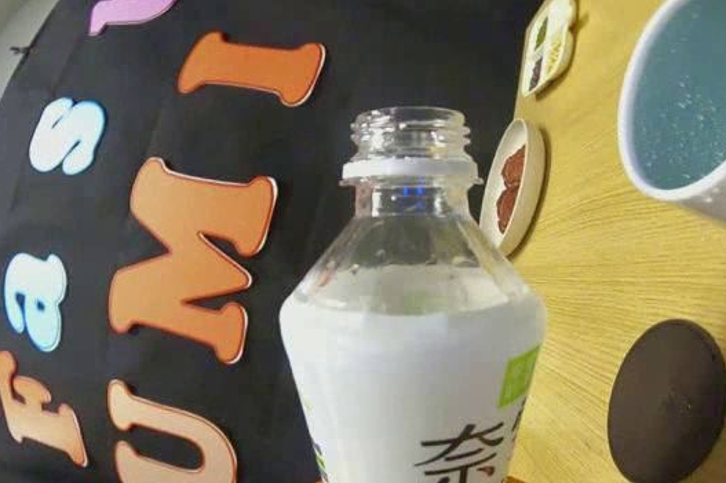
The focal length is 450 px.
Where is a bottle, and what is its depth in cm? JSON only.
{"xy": [415, 384], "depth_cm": 8.3}
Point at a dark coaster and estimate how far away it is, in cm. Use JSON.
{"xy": [667, 401], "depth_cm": 22.0}
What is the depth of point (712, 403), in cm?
18.6
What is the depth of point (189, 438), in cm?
71.7
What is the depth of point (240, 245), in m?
0.70
